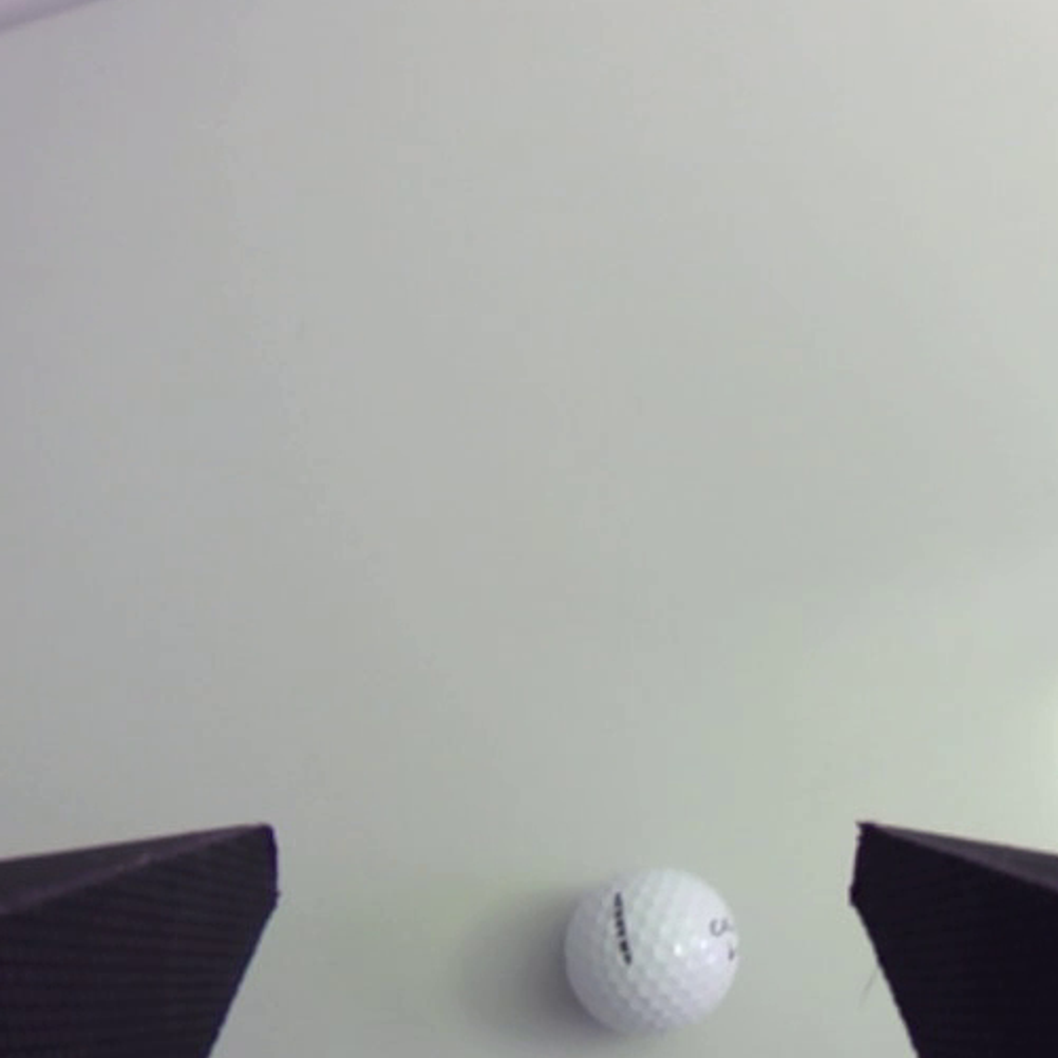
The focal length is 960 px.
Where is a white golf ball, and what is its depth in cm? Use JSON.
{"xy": [651, 947], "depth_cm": 21.4}
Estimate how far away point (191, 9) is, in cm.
42.3
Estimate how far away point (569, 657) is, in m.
0.284
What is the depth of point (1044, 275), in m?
0.358
